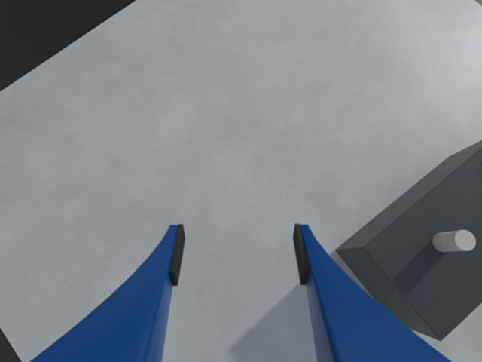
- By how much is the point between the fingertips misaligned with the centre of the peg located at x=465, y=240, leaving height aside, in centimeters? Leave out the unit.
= 10.6
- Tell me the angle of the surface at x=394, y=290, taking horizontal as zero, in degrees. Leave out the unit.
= 89
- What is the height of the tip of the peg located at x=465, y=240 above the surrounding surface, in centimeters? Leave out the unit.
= 1.8
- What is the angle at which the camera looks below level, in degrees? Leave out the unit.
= 76
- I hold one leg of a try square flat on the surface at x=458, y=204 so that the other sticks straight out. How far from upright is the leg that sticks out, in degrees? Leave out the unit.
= 0
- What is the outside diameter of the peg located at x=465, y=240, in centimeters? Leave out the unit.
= 1.0
